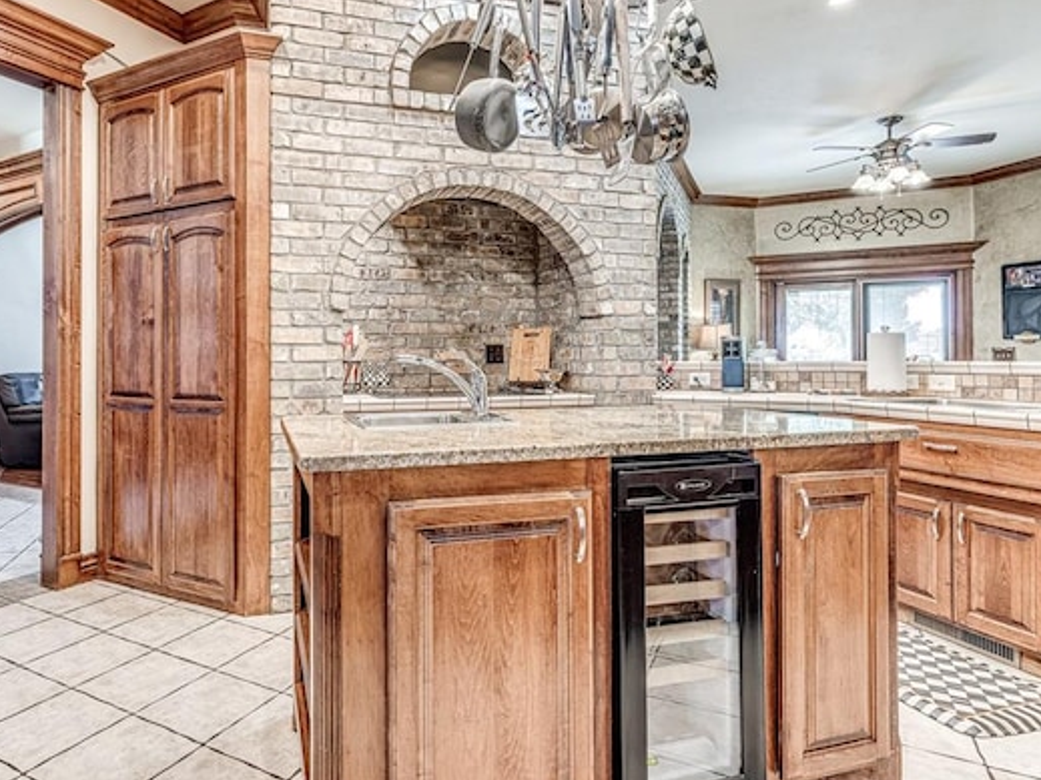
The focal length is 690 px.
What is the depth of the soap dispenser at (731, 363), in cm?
415.8
